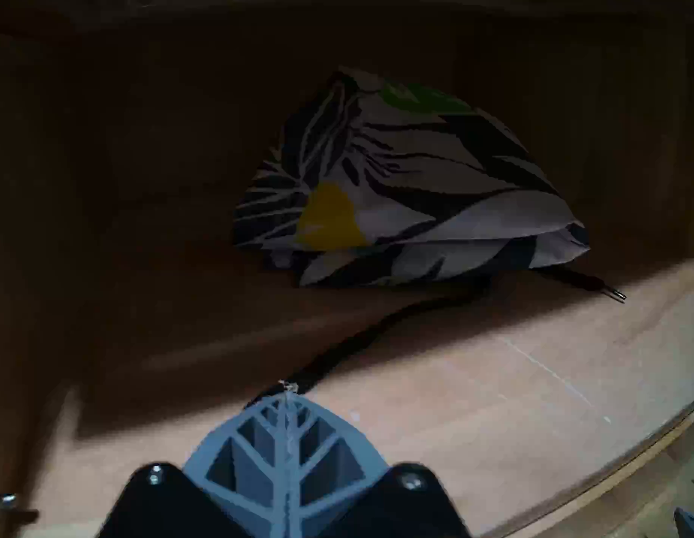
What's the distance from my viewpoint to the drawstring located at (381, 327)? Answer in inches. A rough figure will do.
6 in or so.
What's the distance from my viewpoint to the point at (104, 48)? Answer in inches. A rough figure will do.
11 in or so.
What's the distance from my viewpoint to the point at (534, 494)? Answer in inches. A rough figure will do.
4 in or so.
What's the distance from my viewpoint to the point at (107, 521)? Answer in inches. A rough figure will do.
2 in or so.
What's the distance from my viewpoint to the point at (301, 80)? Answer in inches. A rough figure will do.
14 in or so.
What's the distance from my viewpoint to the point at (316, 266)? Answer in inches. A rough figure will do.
7 in or so.
